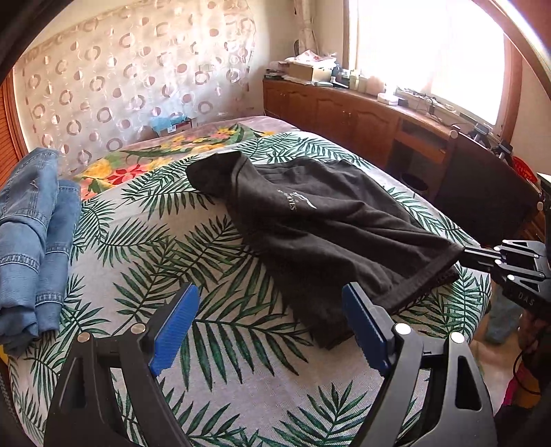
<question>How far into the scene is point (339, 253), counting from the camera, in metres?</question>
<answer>About 0.17 metres.</answer>
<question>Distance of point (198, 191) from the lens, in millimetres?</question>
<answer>About 276 millimetres.</answer>
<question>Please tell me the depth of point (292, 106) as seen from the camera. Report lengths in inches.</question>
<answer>About 65 inches.</answer>
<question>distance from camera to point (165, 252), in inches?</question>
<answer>About 8 inches.</answer>
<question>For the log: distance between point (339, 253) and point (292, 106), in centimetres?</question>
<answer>About 189 centimetres.</answer>
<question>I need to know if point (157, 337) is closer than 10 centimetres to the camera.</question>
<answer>Yes.</answer>
